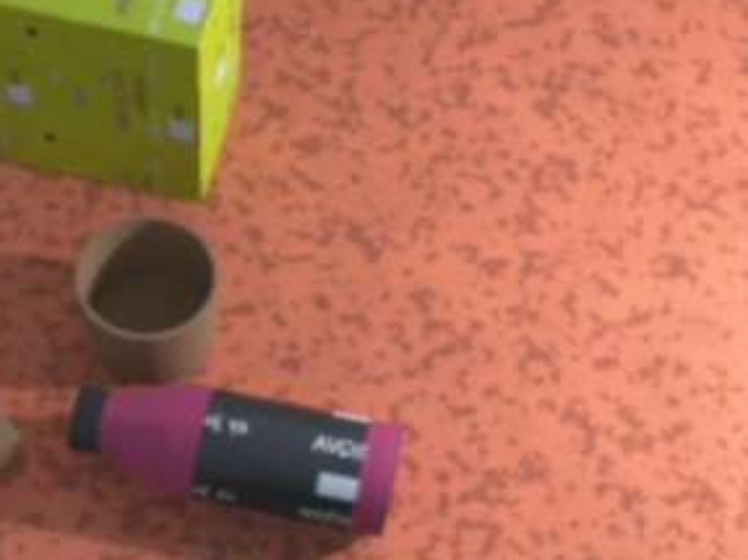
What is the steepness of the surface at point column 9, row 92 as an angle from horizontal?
90 degrees
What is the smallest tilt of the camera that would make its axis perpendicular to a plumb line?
59 degrees
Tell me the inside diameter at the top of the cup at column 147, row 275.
6.0cm
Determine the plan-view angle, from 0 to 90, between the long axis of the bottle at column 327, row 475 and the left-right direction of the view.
10 degrees
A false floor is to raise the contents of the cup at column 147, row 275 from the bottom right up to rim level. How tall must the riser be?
4.9cm
